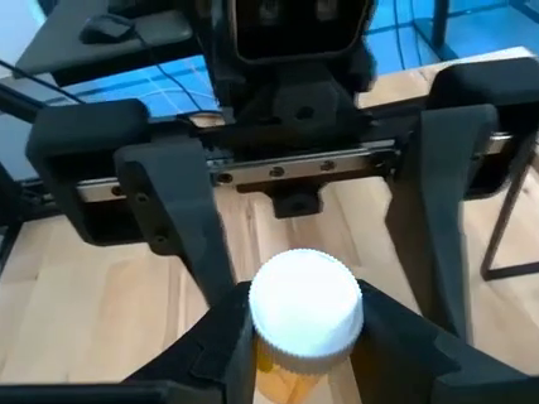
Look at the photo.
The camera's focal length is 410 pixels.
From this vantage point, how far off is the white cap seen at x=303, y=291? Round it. Maybe 9 cm.
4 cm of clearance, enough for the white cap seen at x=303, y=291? yes
